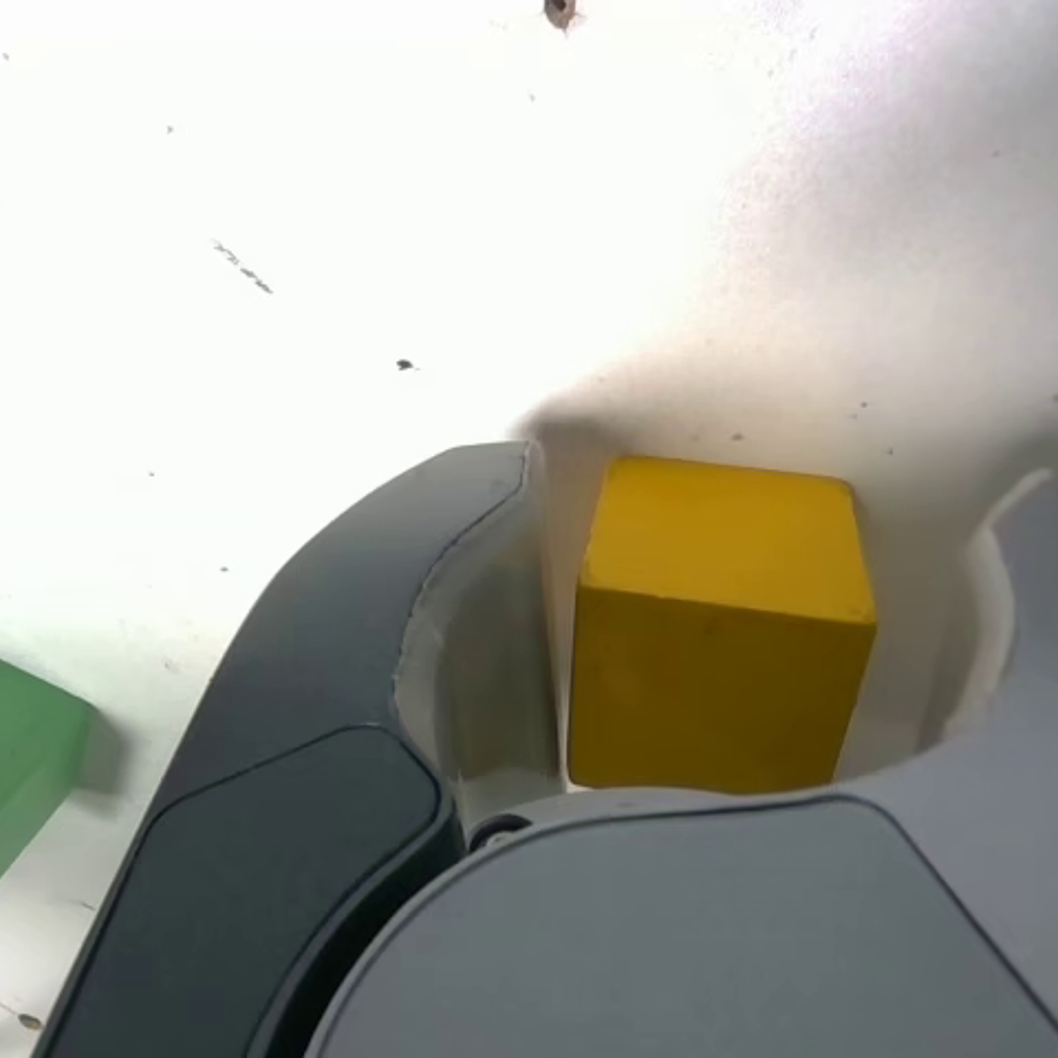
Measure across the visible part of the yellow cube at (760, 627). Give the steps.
Real span: about 3.9 cm
Opposite edges: (576, 619), (875, 633)
Span in the image = sqrt((875 - 576)^2 + (633 - 619)^2) = 299 px
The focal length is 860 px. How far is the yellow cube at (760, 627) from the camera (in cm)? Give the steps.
Depth = focal length * real span / span in the image = 860 * 3.9 / 299 = 11.2 cm
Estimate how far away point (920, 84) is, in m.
0.114
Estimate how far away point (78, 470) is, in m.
0.179
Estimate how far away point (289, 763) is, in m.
0.073
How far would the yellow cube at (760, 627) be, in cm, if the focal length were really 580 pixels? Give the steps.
Depth = focal length * real span / span in the image = 580 * 3.9 / 299 = 7.6 cm
